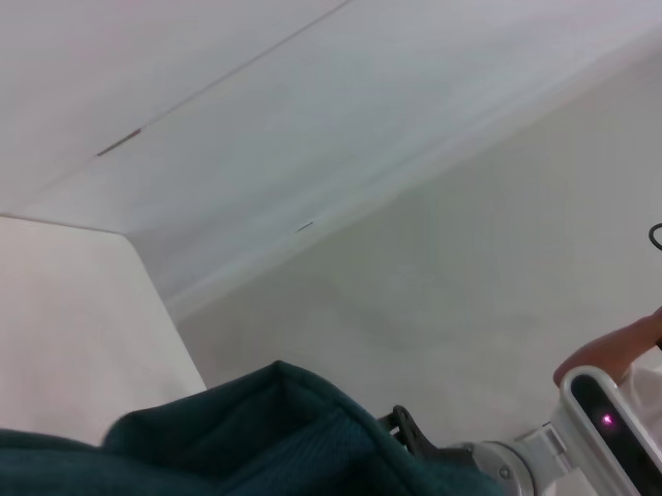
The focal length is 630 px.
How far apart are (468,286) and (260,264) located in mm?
557

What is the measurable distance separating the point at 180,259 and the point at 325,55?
56.5 centimetres

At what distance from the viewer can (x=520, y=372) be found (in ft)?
5.440

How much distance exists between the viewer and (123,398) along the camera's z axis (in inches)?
23.47

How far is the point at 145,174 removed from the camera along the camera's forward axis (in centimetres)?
63.2

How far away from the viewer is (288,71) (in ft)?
1.880

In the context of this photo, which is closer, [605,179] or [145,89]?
[145,89]

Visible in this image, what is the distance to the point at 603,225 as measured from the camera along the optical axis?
1.613m

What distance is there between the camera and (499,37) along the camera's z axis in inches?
30.71

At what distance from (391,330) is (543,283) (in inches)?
16.18

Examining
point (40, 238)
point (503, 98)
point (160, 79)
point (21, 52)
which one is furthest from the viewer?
point (503, 98)

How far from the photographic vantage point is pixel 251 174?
795 millimetres

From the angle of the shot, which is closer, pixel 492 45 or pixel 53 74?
pixel 53 74

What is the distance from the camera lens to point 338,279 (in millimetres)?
1703

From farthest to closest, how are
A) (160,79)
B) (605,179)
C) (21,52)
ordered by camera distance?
(605,179), (160,79), (21,52)

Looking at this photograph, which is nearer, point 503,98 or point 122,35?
point 122,35

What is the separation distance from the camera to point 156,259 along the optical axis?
0.971 m

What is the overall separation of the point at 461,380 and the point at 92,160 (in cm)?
133.2

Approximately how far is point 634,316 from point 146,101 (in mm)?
1479

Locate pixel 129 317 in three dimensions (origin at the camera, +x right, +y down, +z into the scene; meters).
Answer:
(-0.211, 0.072, 0.687)

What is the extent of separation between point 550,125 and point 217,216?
1.058m

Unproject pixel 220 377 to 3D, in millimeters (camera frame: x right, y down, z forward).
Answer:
(-287, 351, 1749)

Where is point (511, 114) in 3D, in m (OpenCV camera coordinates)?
(0.390, -0.287, 1.321)
